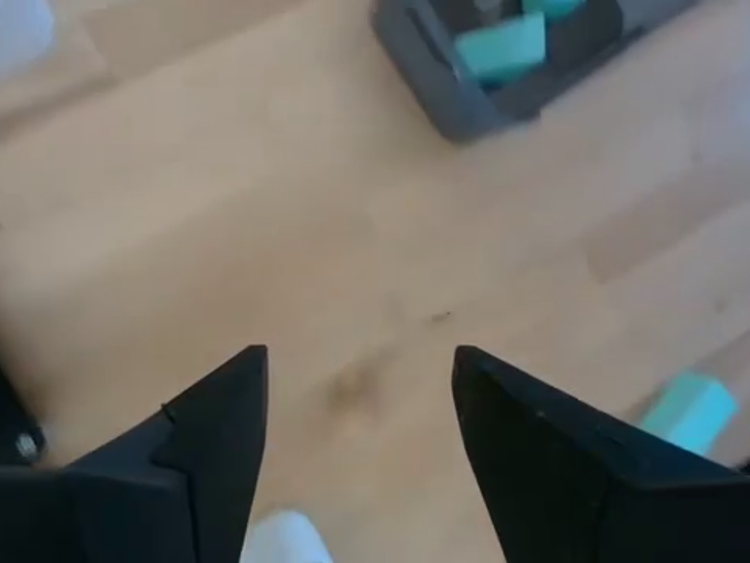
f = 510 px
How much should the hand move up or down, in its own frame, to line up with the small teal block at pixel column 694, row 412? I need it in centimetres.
Down 16.8 cm.
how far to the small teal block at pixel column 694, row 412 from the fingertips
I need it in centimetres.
About 40.9 cm.
